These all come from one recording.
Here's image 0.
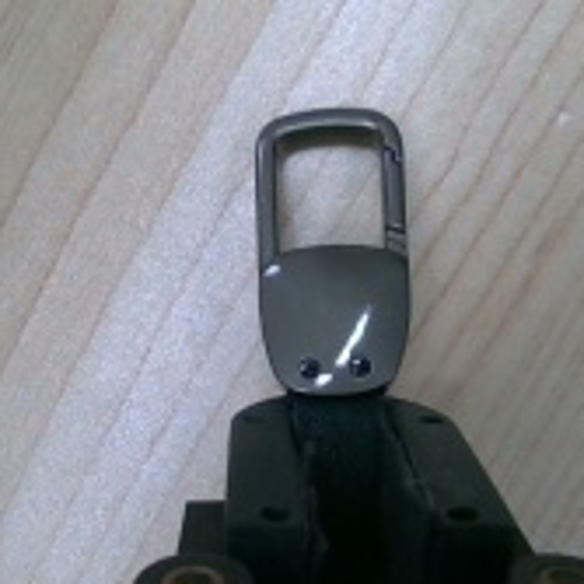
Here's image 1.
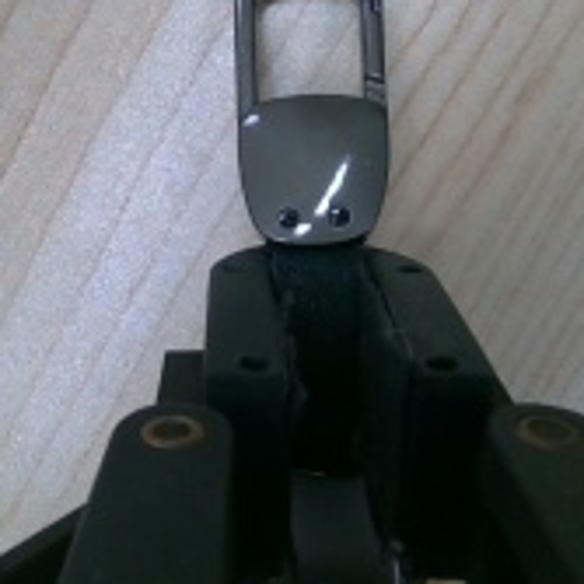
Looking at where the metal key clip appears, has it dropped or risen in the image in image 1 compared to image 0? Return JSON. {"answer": "risen"}
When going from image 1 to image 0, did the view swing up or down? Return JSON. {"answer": "up"}
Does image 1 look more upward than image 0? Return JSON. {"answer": "no"}
